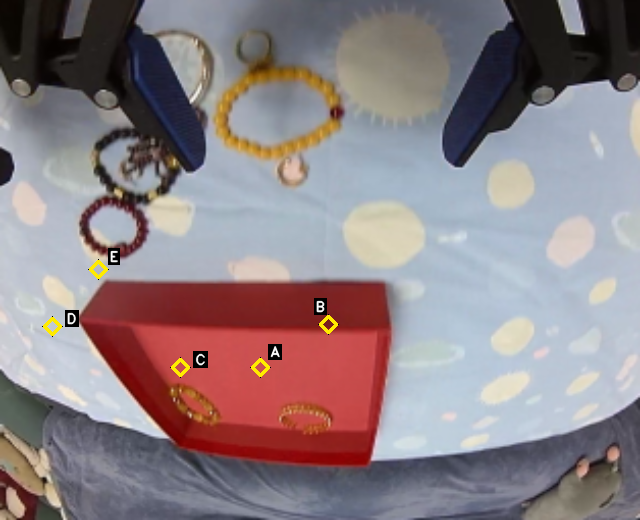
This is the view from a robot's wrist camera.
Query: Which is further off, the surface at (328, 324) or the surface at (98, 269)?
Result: The surface at (98, 269).
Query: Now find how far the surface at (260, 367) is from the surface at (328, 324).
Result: 0.136 metres.
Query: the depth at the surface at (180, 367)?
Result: 0.319 metres.
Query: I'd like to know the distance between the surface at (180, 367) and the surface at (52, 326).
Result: 0.185 metres.
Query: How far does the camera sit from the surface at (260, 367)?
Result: 0.306 metres.
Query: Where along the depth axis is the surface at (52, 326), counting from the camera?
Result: 0.311 metres.
